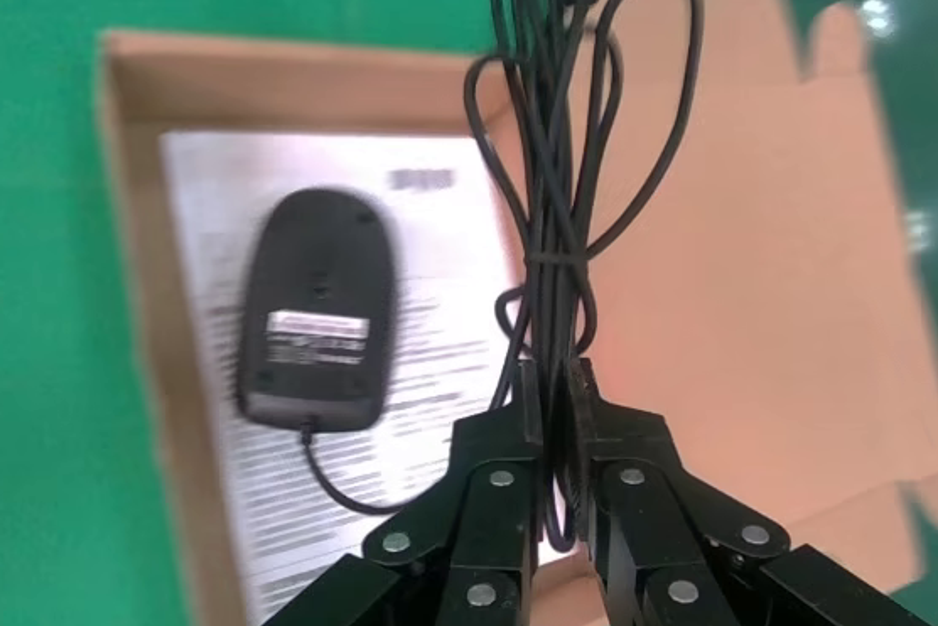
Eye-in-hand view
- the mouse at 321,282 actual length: 99 mm
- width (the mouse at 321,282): 58 mm
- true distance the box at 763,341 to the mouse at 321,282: 211 mm
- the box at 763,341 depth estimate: 360 mm
